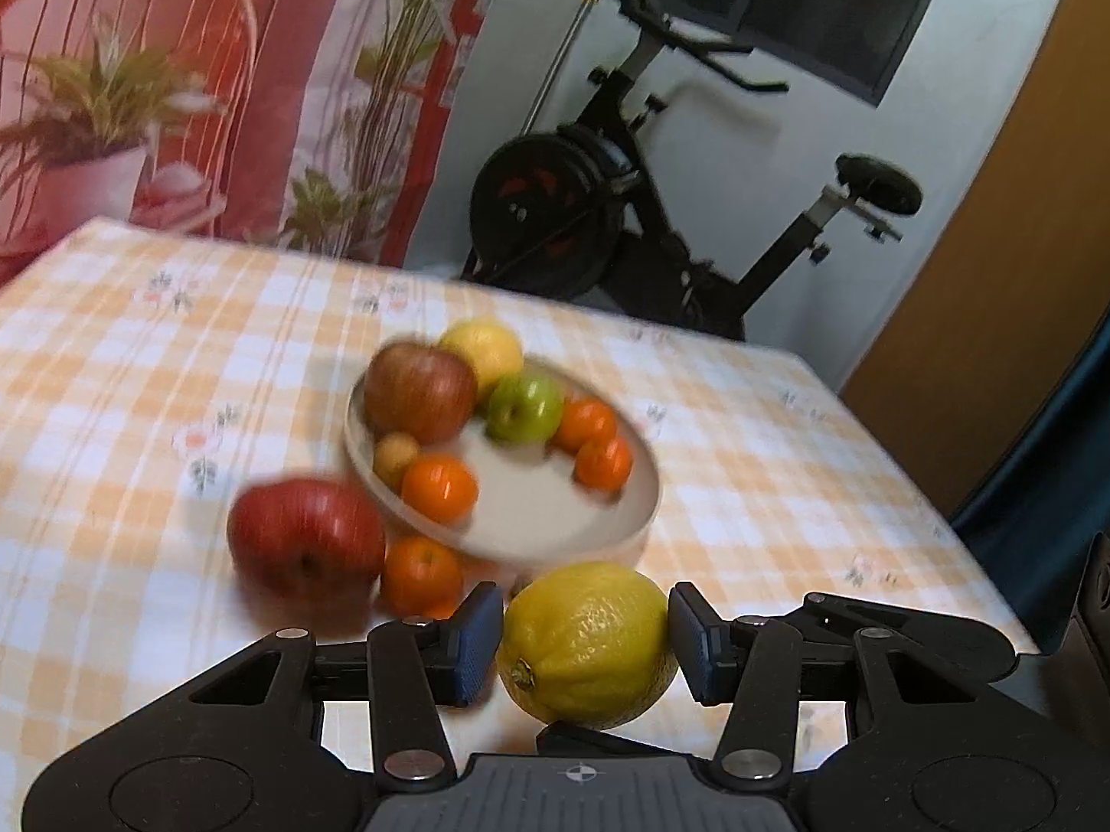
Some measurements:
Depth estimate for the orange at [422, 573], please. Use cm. Depth: 23.7 cm.
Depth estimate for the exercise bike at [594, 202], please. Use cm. Depth: 129.6 cm.
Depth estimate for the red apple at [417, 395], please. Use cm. Depth: 29.2 cm.
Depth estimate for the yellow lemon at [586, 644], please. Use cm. Depth: 14.1 cm.
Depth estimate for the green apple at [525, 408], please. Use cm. Depth: 34.1 cm.
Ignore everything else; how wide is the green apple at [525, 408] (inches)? Around 1.8 in across.
